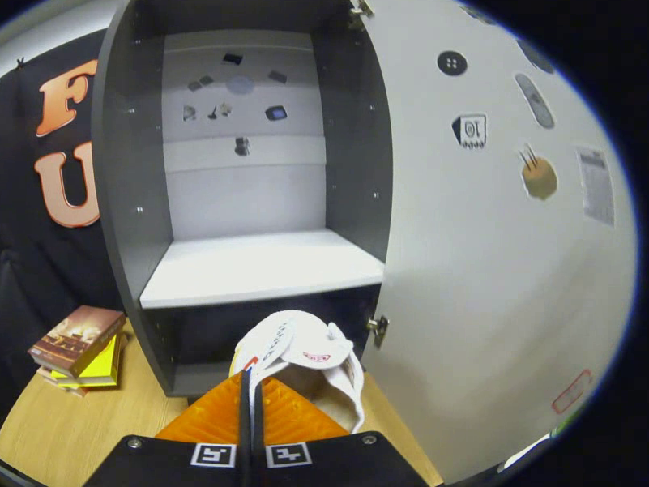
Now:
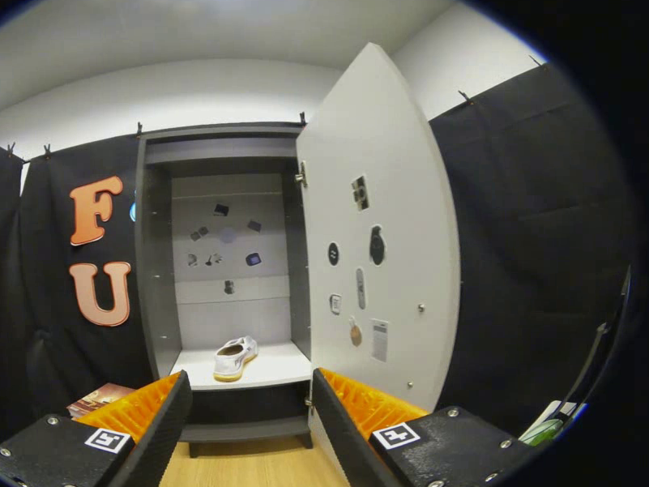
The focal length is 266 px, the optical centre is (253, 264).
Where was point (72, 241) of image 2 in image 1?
[38, 132]
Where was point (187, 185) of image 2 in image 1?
[185, 39]
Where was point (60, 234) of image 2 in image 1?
[25, 129]
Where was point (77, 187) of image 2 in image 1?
[49, 80]
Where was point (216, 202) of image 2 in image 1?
[225, 52]
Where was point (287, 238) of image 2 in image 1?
[321, 94]
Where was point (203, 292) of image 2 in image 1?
[205, 154]
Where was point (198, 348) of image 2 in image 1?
[197, 236]
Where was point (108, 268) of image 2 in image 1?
[78, 152]
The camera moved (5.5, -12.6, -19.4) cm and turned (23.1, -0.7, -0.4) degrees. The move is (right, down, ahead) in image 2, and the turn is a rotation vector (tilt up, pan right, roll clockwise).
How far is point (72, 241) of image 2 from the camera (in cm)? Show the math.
In image 1: (38, 132)
Lens distortion: too large to triangulate
Depth ≈ 79.8 cm
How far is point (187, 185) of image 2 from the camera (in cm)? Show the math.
In image 1: (185, 39)
Lens distortion: too large to triangulate
Depth ≈ 75.6 cm
